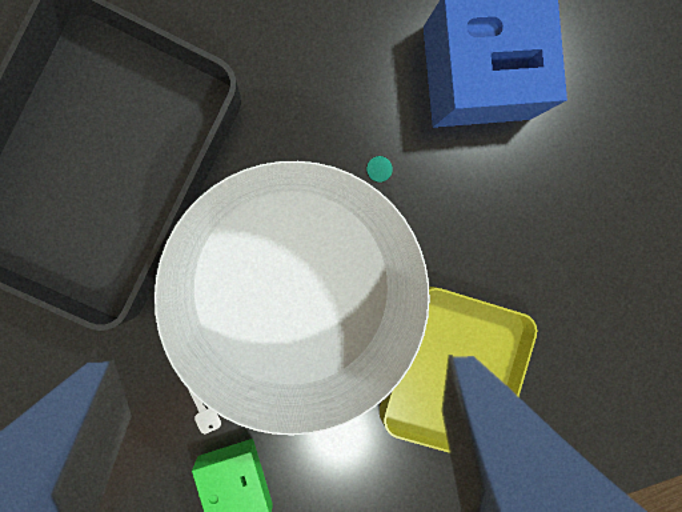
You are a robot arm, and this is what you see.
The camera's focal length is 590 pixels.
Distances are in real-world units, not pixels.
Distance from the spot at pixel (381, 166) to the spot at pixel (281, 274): 0.138 metres
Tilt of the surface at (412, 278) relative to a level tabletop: 86 degrees
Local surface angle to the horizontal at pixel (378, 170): 0 degrees
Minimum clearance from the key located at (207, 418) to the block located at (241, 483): 0.018 metres
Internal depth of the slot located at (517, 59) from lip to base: 0.030 metres
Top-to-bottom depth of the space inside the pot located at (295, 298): 0.117 metres
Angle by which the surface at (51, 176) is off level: 0 degrees
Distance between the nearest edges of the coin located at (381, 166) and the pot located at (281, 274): 0.036 metres
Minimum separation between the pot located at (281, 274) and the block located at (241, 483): 0.049 metres
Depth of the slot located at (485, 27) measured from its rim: 0.009 metres
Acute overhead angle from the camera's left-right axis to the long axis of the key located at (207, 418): 65 degrees
